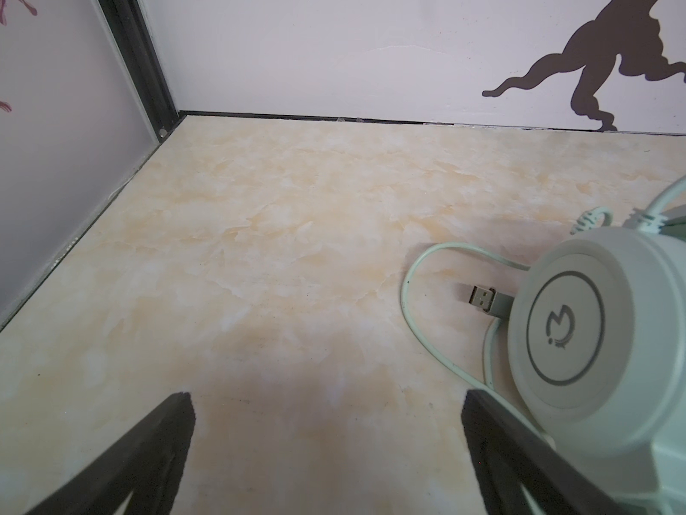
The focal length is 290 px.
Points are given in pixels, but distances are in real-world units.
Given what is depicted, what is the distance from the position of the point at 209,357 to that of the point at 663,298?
0.719 feet

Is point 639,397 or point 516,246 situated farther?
point 516,246

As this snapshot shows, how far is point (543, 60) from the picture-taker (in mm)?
375

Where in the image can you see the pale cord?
(404, 290)

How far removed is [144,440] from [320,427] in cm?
11.0

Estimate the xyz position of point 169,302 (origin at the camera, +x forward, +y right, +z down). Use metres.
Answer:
(0.204, -0.128, 0.030)

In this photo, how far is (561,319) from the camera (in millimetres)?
153

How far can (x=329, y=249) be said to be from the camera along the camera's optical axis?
24.2 cm

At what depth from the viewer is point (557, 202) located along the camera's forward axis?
0.965 ft

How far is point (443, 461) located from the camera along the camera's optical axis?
158 mm

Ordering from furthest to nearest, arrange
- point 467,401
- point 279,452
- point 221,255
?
point 221,255, point 279,452, point 467,401

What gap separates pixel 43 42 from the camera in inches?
9.78

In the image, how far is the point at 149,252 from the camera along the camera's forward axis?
0.230 metres

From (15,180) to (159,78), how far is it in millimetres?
216

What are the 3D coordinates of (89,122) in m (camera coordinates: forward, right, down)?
(0.302, -0.289, -0.143)

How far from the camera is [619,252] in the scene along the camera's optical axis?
0.133m

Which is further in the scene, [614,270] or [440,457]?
[440,457]

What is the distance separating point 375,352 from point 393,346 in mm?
13
